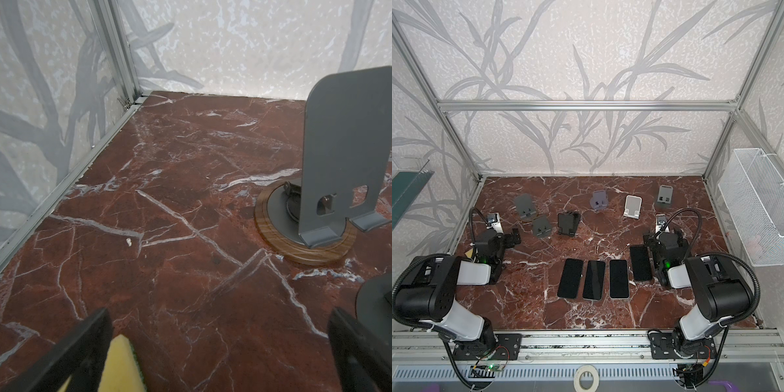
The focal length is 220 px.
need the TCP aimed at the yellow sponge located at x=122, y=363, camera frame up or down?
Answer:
down
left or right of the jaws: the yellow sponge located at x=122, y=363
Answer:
left
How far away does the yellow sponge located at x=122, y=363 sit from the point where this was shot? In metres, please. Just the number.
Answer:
0.129
